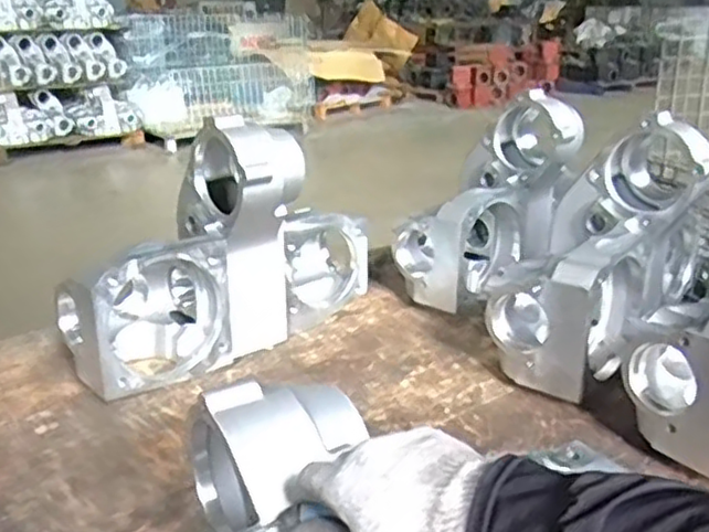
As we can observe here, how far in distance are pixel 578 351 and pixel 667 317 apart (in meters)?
0.11

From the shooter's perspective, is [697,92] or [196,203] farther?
[697,92]

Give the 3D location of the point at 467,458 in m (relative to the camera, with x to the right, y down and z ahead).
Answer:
(0.065, 0.111, 0.429)

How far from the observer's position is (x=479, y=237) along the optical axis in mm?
1329

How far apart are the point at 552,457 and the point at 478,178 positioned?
0.76m

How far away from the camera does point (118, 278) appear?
888 millimetres

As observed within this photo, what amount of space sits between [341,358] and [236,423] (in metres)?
0.52

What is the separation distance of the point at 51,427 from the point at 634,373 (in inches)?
26.34

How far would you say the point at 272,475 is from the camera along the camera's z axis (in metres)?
0.51

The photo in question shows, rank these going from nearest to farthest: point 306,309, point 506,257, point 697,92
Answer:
point 306,309, point 506,257, point 697,92

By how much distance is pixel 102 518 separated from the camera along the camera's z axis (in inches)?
28.80

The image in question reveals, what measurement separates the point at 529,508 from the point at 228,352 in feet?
2.25

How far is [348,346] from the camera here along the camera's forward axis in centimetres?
107.4

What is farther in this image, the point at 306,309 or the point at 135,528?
the point at 306,309

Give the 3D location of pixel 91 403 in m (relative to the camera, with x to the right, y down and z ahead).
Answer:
(-0.328, 0.171, 0.928)

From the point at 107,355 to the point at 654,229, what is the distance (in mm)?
713

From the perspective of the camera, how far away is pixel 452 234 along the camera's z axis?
1.14 metres

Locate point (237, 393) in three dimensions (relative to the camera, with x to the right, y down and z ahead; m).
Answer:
(-0.085, 0.094, 0.547)

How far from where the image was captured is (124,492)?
2.516ft

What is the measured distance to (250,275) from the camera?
1.02 m

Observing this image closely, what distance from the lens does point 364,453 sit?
44.4cm

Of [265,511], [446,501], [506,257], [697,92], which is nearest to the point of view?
[446,501]
